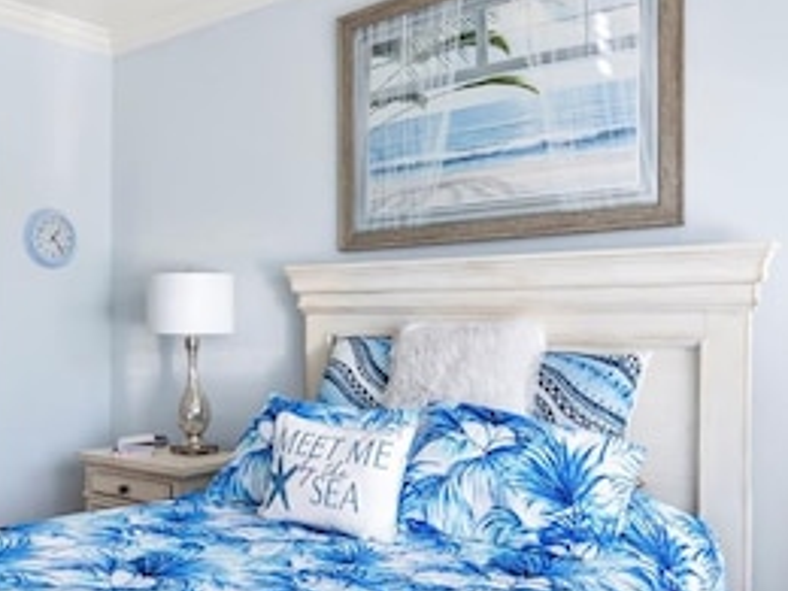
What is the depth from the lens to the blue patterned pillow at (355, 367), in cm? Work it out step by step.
Edges: (322, 372), (389, 372)
Real size across the line of sight ≈ 23.2 cm
Apparent size = 389 - 322 = 67 px
Focal length ≈ 910 px
Distance = focal length * real size / apparent size = 910 * 23.2 / 67 = 315.1 cm
